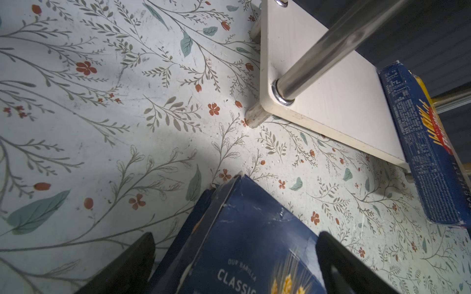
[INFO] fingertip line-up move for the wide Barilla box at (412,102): right 306 millimeters, up 25 millimeters
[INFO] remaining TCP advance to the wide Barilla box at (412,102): 219 millimeters
